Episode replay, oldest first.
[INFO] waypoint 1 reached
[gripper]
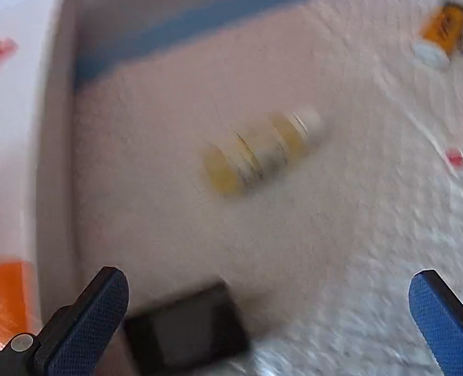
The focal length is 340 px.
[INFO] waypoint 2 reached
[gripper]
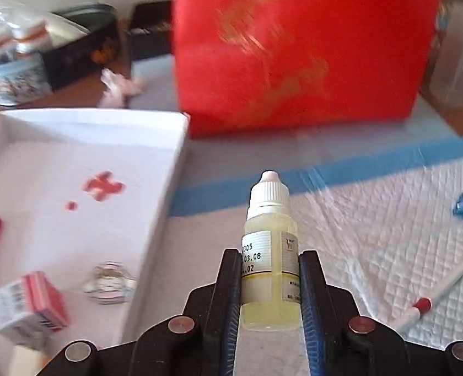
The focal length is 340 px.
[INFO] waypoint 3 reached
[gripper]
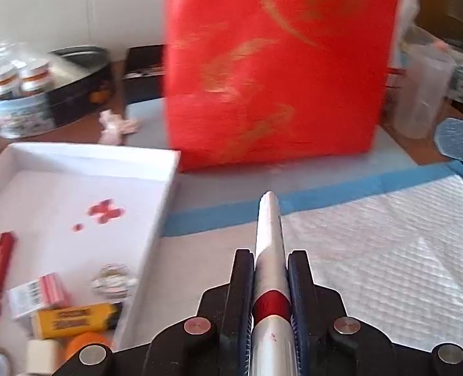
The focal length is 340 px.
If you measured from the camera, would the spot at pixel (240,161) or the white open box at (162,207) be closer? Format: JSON {"answer": "white open box at (162,207)"}
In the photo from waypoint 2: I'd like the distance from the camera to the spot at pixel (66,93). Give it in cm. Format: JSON {"answer_cm": 42.5}
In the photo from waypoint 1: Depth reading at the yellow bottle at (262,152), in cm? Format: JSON {"answer_cm": 13.8}
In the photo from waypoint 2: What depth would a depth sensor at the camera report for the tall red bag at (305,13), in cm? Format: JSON {"answer_cm": 23.6}
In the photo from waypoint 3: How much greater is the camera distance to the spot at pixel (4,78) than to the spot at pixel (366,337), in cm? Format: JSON {"answer_cm": 38.1}
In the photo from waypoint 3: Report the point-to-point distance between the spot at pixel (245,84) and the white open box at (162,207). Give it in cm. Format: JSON {"answer_cm": 14.4}
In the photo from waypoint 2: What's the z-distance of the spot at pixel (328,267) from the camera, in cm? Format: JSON {"answer_cm": 24.4}
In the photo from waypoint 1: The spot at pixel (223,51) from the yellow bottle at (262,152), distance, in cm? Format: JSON {"answer_cm": 8.4}
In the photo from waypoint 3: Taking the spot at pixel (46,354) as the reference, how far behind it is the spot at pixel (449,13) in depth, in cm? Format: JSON {"answer_cm": 50.7}
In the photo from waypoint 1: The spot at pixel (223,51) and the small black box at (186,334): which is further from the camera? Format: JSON {"answer": "spot at pixel (223,51)"}
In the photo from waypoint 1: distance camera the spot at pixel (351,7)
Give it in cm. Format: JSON {"answer_cm": 20.1}
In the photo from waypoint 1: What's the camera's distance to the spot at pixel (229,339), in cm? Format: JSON {"answer_cm": 10.8}
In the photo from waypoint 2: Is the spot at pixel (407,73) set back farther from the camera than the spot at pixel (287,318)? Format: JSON {"answer": true}
